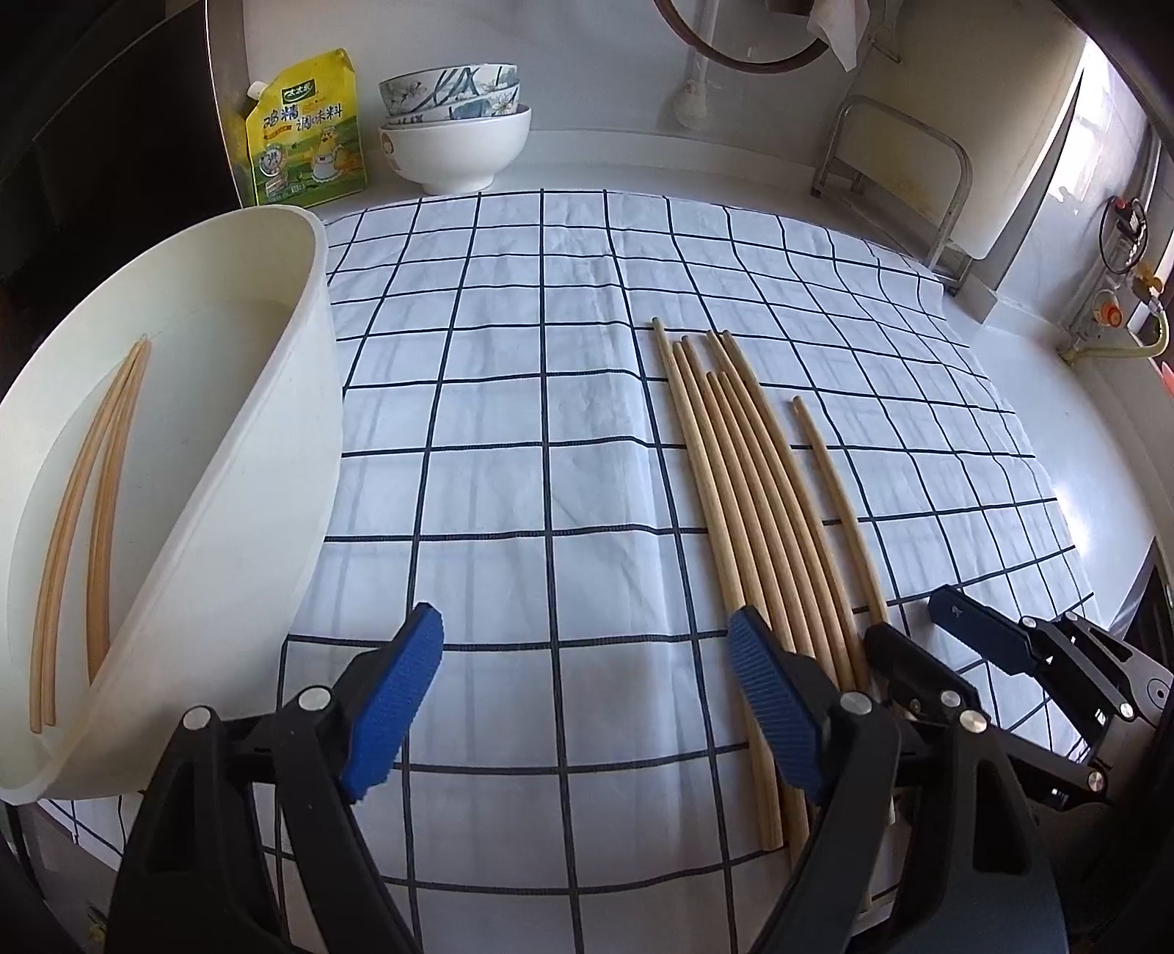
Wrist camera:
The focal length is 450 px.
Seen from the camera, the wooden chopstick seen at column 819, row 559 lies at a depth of 152 mm.
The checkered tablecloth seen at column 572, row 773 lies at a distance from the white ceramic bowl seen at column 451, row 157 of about 396 mm.
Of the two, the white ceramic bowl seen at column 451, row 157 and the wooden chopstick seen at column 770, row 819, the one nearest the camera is the wooden chopstick.
